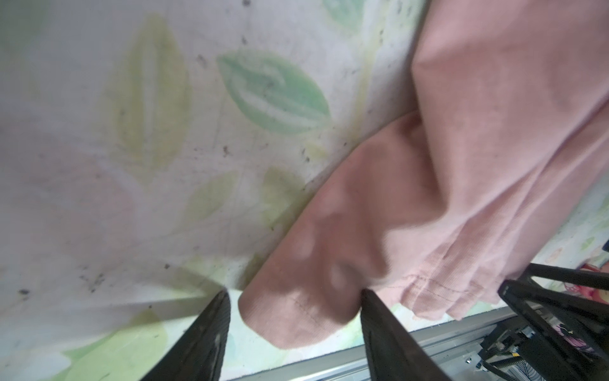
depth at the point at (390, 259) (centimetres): 8
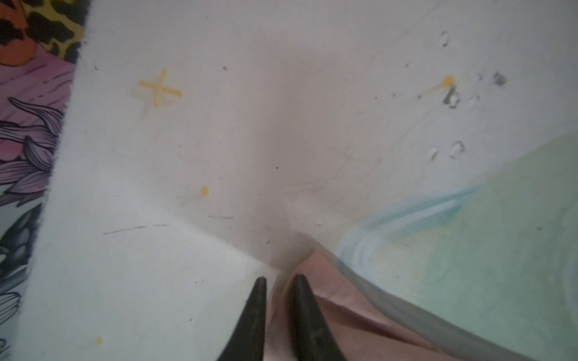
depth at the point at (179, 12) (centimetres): 10
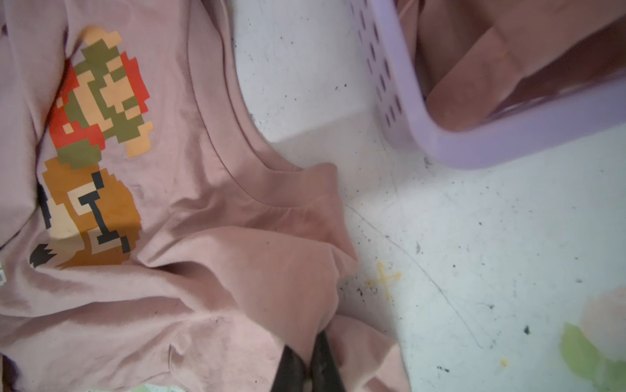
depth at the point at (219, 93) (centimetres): 16
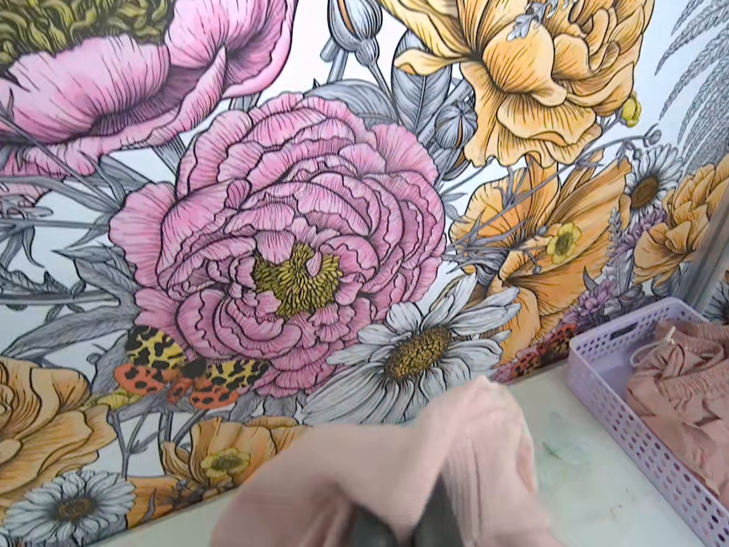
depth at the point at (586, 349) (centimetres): 72
